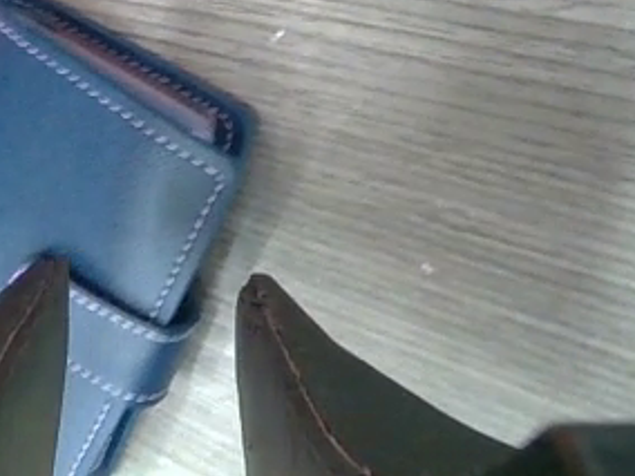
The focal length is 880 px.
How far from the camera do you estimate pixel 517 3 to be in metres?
0.15

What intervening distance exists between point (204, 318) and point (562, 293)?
2.93 inches

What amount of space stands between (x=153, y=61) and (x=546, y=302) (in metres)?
0.09

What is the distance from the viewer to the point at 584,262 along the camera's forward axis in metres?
0.16

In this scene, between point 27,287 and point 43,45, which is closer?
point 27,287

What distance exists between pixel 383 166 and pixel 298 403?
0.278ft

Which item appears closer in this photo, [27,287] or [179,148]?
[27,287]

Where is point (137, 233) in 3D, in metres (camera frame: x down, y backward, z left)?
(-0.001, -0.173, 0.036)

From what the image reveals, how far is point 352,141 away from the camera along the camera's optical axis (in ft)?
0.56

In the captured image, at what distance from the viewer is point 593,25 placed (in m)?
0.15

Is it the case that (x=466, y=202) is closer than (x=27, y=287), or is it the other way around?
(x=27, y=287)

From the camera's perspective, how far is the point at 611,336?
0.16 m

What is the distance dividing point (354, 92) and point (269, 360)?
76mm

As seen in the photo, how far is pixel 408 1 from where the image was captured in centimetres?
15.9

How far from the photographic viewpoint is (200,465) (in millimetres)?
203

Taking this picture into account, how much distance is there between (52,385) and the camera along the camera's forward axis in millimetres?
124

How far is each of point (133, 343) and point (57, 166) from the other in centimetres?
4.0

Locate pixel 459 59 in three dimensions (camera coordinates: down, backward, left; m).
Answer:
(-0.031, -0.157, -0.024)

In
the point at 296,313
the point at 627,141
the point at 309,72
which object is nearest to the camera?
the point at 296,313

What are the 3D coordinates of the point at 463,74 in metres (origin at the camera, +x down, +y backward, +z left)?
(-0.029, -0.158, -0.025)

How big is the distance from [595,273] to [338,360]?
0.225ft

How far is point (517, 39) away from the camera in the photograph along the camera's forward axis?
15.3 centimetres

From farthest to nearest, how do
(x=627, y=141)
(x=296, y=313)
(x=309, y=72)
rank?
1. (x=309, y=72)
2. (x=627, y=141)
3. (x=296, y=313)
